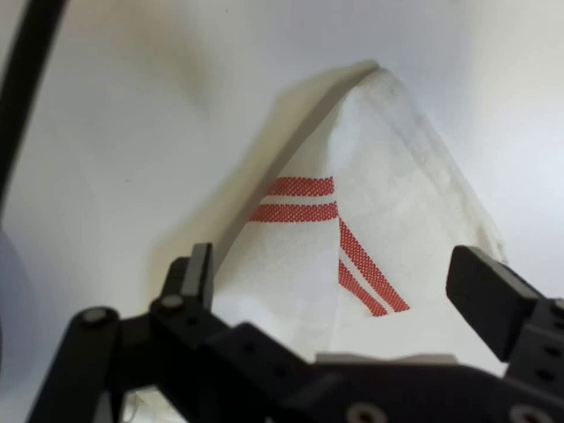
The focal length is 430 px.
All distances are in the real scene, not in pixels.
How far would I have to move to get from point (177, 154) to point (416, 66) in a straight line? 5.3 inches.
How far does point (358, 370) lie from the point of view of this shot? 3.8 inches.
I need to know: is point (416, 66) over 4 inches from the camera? Yep.
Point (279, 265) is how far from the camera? 10.0 inches.
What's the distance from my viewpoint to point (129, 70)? 8.6 inches.
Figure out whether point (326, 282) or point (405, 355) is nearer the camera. Point (326, 282).
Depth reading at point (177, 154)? 9.5 inches.
